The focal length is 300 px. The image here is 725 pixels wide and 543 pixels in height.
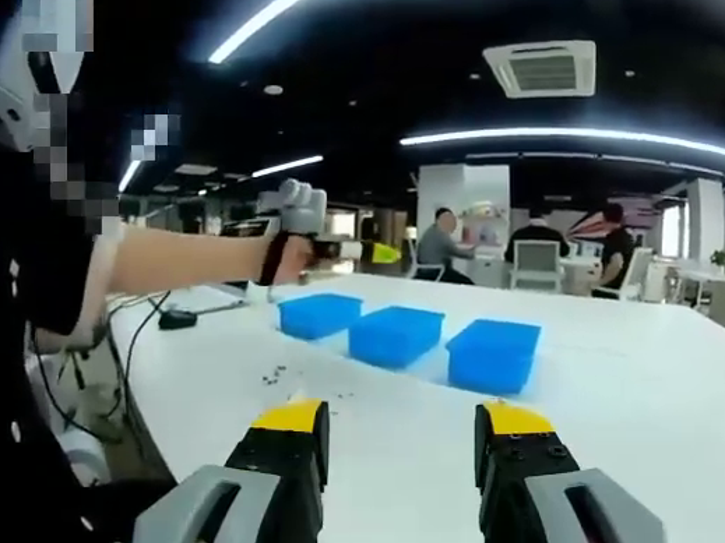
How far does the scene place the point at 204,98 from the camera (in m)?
2.820

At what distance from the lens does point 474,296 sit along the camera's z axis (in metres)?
0.958

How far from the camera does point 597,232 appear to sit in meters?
3.562

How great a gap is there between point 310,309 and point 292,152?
4610mm

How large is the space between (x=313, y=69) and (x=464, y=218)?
113.34 inches

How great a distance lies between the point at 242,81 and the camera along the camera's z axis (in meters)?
2.585

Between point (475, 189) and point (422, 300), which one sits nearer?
point (422, 300)

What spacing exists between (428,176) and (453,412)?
4572 mm

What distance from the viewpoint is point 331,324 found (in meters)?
0.590

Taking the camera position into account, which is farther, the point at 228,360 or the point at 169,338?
the point at 169,338

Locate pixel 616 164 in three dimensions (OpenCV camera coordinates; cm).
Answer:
(411.1, -179.7, 325.5)

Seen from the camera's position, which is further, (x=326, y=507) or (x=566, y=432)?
(x=566, y=432)

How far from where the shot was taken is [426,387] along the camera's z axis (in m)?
0.368

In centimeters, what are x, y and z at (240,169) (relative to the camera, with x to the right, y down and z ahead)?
(-222.7, -179.5, 477.0)

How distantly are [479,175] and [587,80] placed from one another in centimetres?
242.5

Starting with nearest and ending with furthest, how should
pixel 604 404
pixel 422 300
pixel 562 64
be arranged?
pixel 604 404
pixel 422 300
pixel 562 64

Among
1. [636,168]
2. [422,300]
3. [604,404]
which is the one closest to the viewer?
[604,404]

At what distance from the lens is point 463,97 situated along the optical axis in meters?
2.688

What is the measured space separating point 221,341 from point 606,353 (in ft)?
2.391

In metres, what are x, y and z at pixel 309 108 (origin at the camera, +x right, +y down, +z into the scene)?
(-0.730, -2.055, 3.300)

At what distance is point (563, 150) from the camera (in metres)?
3.609

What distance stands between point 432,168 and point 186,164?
4498 millimetres

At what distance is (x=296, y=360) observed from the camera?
1.484ft
